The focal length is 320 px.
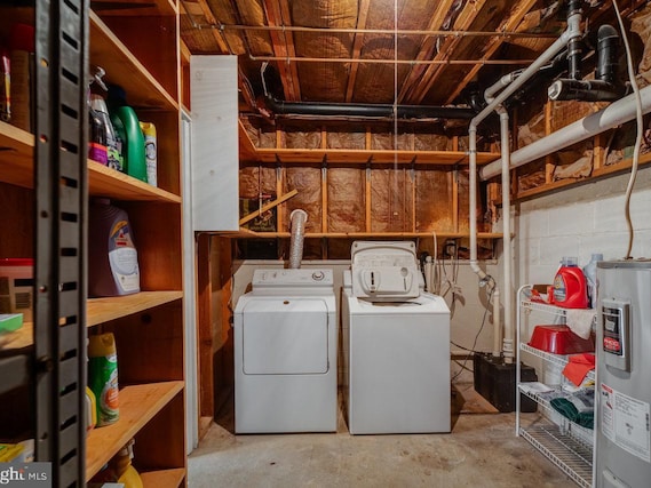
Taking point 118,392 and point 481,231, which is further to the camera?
point 481,231

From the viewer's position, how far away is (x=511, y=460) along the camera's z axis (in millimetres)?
1867

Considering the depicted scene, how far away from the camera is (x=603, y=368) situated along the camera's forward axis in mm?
1129

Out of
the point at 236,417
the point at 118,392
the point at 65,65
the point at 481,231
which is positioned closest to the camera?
the point at 65,65

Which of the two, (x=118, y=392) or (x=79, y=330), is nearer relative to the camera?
(x=79, y=330)

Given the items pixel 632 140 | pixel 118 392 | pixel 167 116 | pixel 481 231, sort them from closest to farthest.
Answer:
1. pixel 118 392
2. pixel 167 116
3. pixel 632 140
4. pixel 481 231

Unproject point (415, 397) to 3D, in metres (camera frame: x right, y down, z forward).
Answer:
(0.61, 1.02, 2.13)

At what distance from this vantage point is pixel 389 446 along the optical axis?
2033mm

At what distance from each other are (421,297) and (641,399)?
1.53 metres

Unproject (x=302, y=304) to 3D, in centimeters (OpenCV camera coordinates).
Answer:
(-15, 42, 223)

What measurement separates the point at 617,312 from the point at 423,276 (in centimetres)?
188

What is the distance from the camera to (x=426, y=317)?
7.00 ft

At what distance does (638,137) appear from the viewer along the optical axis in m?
1.44

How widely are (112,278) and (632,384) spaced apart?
166cm

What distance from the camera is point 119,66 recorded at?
2.98 feet

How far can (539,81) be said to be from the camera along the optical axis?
2.19 metres

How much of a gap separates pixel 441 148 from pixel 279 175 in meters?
1.55

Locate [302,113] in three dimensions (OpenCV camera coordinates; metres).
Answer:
(-0.19, -1.14, 2.82)

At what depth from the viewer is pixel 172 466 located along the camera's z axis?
44.5 inches

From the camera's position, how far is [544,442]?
1.96 metres

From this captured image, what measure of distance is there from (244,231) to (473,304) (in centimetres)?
218

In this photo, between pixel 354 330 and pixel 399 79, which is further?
pixel 399 79

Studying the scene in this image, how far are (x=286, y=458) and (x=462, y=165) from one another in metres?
2.73
